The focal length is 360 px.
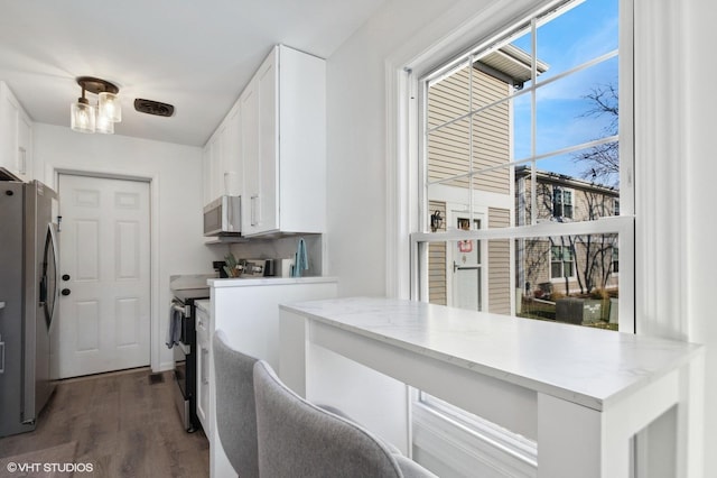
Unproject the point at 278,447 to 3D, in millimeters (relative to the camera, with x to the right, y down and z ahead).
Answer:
(-138, 358, 627)

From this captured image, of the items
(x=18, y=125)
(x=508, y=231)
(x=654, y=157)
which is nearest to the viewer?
(x=654, y=157)

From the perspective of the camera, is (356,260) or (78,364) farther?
(78,364)

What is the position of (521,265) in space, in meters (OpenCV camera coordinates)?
(0.60, 0.10, 1.34)

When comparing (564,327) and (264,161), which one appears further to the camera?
(264,161)

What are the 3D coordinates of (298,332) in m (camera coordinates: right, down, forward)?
(-0.23, 0.36, 1.39)

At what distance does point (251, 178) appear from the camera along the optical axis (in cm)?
254

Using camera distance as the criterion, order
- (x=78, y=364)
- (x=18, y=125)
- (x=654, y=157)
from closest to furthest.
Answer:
(x=654, y=157), (x=18, y=125), (x=78, y=364)

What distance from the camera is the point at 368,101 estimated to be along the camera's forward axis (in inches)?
76.5

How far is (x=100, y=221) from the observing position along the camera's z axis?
377 centimetres

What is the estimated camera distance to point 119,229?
152 inches

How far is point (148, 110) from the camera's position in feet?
9.91

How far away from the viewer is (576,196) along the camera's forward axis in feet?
3.76

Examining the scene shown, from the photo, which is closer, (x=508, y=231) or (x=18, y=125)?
(x=508, y=231)

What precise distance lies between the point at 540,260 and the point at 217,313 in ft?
4.93

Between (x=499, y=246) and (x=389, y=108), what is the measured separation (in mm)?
847

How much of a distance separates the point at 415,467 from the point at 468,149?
122 centimetres

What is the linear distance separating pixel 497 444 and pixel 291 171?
5.60ft

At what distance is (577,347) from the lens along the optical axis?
0.79m

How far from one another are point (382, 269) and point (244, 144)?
155 cm

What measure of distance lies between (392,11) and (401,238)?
3.61 feet

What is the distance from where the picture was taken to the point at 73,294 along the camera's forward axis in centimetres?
363

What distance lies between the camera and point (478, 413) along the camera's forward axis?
0.74m
